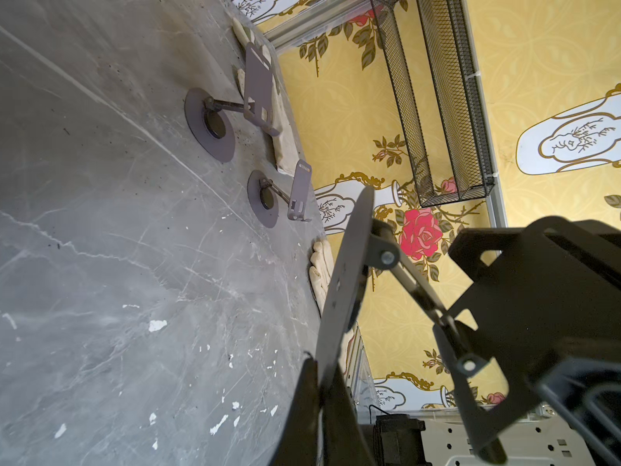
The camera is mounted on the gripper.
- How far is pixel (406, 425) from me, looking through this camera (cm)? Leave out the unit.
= 43.2
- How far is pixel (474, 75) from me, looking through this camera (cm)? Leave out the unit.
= 51.2
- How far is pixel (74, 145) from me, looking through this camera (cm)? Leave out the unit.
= 17.8
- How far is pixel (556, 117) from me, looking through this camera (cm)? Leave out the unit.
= 53.9
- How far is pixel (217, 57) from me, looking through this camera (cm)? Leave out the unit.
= 37.1
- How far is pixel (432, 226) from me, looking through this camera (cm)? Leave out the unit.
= 65.7
